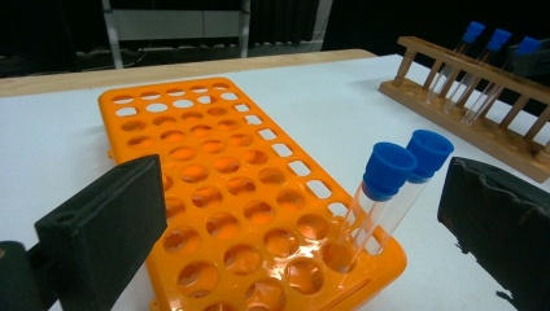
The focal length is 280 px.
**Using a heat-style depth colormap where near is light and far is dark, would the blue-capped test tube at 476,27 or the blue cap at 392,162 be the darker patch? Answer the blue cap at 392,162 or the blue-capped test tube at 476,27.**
the blue-capped test tube

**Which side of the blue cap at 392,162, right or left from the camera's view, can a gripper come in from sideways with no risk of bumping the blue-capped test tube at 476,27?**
left

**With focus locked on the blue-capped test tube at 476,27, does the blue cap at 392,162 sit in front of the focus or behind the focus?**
in front of the focus

